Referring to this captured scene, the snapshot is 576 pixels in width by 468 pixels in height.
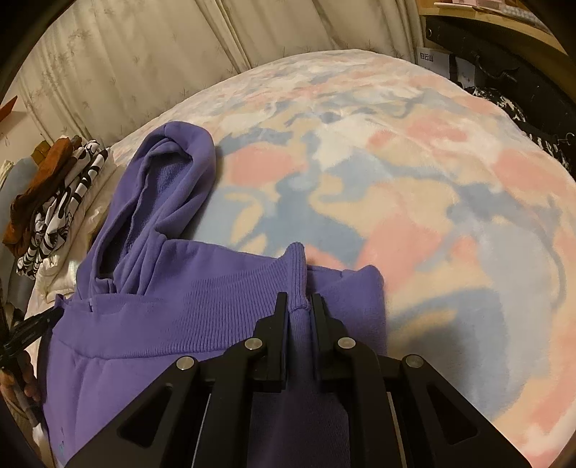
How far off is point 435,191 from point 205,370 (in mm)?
214

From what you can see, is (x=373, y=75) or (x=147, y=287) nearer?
(x=147, y=287)

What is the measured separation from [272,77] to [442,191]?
65.7cm

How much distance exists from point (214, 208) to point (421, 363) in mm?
233

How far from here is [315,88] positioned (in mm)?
393

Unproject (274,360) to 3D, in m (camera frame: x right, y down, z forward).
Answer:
(-0.008, 0.042, 0.071)

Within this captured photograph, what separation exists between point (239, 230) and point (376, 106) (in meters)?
0.29

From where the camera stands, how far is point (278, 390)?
0.06 metres

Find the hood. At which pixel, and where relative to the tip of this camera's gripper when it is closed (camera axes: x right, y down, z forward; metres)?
[169,173], offset (-0.185, -0.140, 0.148)

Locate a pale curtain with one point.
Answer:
[144, 54]

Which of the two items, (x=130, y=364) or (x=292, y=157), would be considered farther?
(x=292, y=157)

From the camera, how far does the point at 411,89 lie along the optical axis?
12.26 inches

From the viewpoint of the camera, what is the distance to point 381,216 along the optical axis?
6.78 inches

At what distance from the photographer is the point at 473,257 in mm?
127

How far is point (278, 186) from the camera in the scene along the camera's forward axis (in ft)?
0.74

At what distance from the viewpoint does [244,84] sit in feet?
2.03

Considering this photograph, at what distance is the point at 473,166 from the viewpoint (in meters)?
0.17

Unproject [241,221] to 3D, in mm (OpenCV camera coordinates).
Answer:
(-52, -21, 209)

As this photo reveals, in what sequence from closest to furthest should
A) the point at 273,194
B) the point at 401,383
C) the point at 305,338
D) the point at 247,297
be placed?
1. the point at 401,383
2. the point at 305,338
3. the point at 247,297
4. the point at 273,194
